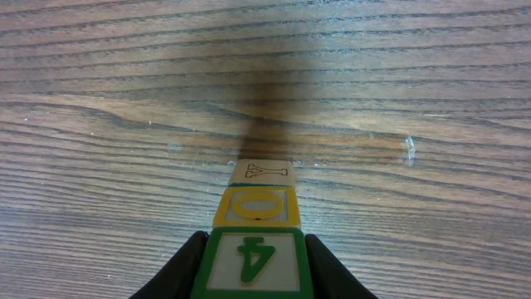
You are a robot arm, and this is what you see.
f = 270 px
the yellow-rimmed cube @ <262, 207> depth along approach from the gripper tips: 0.7 centimetres.
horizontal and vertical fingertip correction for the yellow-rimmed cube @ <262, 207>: Left by 0.0 centimetres, up by 1.2 centimetres.
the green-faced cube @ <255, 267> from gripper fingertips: 2.6 centimetres.
